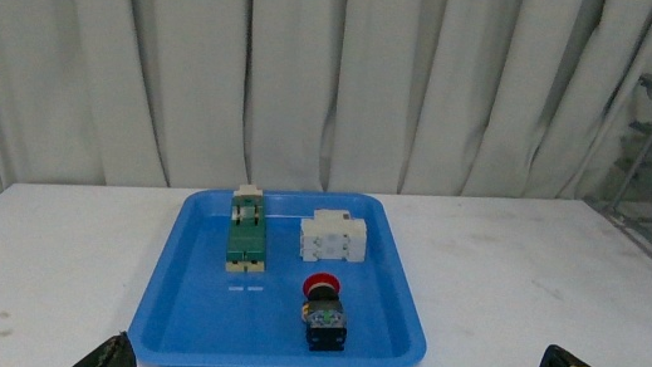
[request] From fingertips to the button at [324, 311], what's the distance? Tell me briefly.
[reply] Approximately 14.4 in.
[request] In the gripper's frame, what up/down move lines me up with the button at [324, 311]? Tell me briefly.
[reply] You'd move 8.8 in down.
